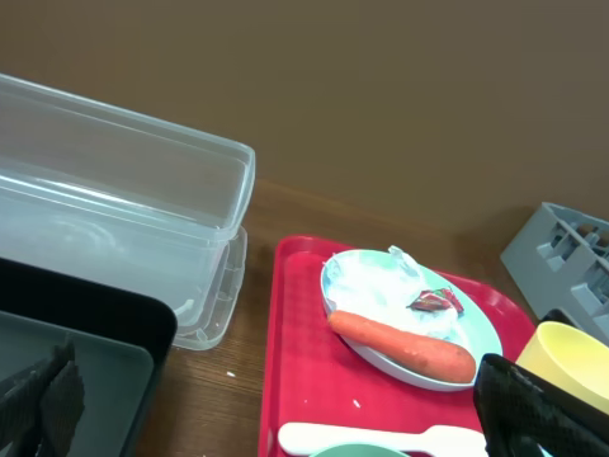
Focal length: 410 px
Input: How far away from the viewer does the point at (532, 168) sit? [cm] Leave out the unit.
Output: 62
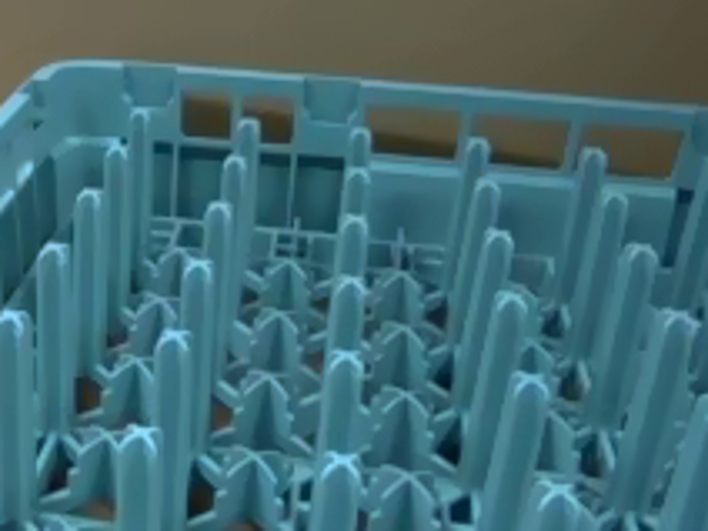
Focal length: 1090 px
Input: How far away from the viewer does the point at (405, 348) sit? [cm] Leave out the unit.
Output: 48
